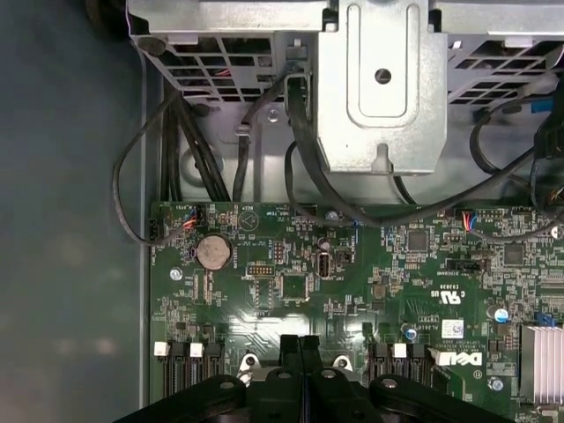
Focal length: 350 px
Need the closer of the surface at (x=160, y=217) and the surface at (x=388, y=122) to the camera. Answer in a sentence.
Answer: Looking at the surface at (x=160, y=217) and the surface at (x=388, y=122), what sits nearer the lens is the surface at (x=388, y=122).
Could you check if the surface at (x=174, y=365) is closer to the camera than 11 inches?
Answer: Yes
In this image, which is closer: the surface at (x=51, y=352) or the surface at (x=226, y=353)? Answer in a sentence.
Answer: Comparing how far the surface at (x=51, y=352) and the surface at (x=226, y=353) are from the camera, the nearer is the surface at (x=51, y=352).
Judging from the image, how far is the surface at (x=185, y=131) from the surface at (x=388, y=122) (inches)? Answer in a sentence.
Answer: The Euclidean distance from the surface at (x=185, y=131) to the surface at (x=388, y=122) measures 5 inches.
Distance of the surface at (x=291, y=252) from the lens (inches)? Answer in a sentence.
Answer: The distance between the camera and the surface at (x=291, y=252) comes out to 8 inches.
